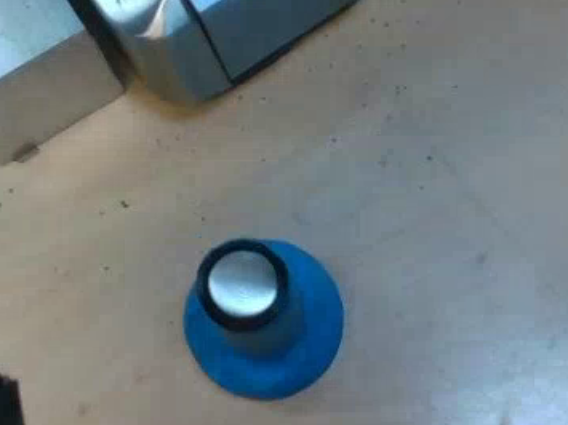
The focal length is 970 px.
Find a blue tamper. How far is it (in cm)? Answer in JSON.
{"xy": [263, 323], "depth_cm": 24.9}
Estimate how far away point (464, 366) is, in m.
0.31
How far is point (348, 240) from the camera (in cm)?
32.3
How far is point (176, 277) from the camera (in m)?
0.32
